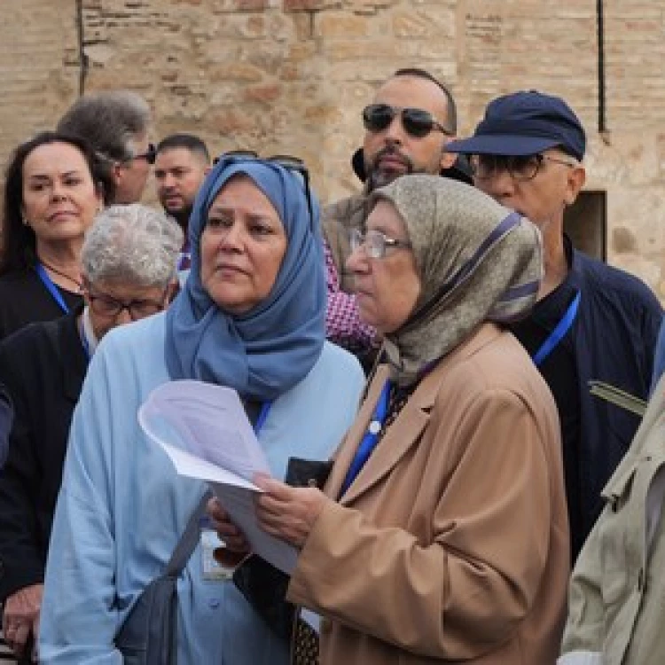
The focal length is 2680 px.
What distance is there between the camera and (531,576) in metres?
5.42

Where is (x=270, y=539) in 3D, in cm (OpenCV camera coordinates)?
(-13, 44, 574)

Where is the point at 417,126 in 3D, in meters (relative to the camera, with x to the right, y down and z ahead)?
(0.30, -0.73, 9.43)

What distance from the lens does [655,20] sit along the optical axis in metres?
19.5

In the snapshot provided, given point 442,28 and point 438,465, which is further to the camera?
point 442,28

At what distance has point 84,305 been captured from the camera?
26.2ft

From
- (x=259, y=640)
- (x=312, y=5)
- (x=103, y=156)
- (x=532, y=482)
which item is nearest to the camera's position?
(x=532, y=482)

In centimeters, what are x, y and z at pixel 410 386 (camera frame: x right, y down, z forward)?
(17, 12, 584)

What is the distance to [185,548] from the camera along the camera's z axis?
6462mm

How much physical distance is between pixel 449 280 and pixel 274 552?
0.72 metres

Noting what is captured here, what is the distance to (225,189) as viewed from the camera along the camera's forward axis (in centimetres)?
673

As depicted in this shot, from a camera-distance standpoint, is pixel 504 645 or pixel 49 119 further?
pixel 49 119

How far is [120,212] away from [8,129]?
416 inches

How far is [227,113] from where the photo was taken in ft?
56.2

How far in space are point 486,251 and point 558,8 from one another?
13.7 meters

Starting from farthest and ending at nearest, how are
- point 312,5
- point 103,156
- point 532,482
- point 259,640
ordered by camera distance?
point 312,5 > point 103,156 > point 259,640 > point 532,482

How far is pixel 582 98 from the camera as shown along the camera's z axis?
1933cm

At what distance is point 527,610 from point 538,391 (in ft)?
1.53

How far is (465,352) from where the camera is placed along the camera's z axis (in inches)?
223

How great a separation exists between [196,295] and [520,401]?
4.85 ft

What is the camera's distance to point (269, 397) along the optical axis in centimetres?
667

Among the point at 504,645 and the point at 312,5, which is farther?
the point at 312,5

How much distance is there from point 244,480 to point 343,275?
3088mm
